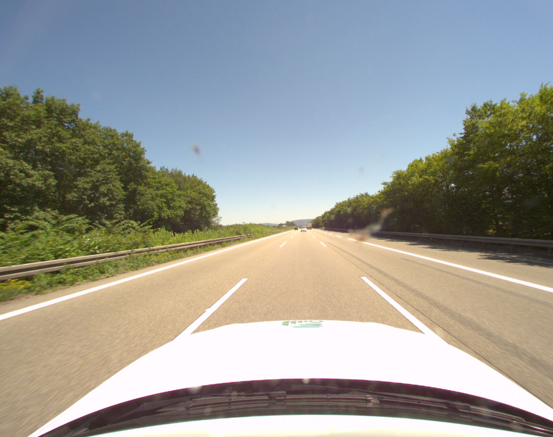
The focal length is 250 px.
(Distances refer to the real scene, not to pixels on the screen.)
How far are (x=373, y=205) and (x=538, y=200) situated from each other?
96.1 ft

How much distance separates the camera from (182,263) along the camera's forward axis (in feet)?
37.7

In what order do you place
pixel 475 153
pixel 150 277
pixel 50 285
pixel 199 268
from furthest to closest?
pixel 475 153 → pixel 199 268 → pixel 150 277 → pixel 50 285

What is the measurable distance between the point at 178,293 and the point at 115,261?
4.90 meters

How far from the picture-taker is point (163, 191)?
53.8 meters

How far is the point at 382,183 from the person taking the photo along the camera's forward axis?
32687 mm

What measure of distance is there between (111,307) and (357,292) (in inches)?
198

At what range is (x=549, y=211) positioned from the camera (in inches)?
488

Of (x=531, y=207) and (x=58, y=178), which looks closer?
(x=531, y=207)

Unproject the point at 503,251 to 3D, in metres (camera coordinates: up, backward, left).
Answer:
(-1.75, -12.66, -12.28)

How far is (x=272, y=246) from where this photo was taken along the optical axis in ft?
66.0

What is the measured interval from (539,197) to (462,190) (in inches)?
336

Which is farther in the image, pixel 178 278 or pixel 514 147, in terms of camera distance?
pixel 514 147

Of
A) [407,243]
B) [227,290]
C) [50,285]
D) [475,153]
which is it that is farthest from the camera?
[407,243]

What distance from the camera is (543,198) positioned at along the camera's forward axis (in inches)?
489

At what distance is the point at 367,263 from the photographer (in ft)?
31.9

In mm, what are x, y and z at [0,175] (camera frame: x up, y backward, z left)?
(4916, -32882, 31850)

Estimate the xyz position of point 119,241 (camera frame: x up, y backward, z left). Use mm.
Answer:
(-873, -10441, 5995)

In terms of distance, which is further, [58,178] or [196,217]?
[196,217]

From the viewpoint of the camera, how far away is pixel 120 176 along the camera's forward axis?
1635 inches

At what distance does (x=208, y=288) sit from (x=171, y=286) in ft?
3.68

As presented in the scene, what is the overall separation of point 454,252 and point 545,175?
6.32 meters

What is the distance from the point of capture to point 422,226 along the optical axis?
92.8 ft
